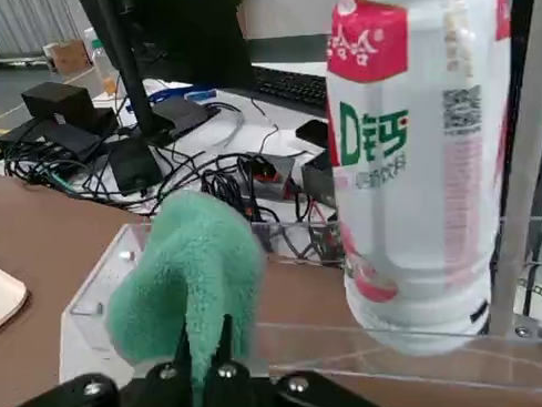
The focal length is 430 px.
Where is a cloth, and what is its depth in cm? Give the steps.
Location: (201, 258)
Edge pixels: (138, 262), (252, 324)
Apparent size = √((252 - 138)² + (324 - 262)²) = 130 px
True size ≈ 4.7 cm
Distance = focal length · true size / apparent size = 430 · 4.7 / 130 = 15.5 cm
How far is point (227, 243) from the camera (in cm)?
15.2
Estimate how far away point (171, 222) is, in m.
0.162
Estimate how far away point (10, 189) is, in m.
0.869
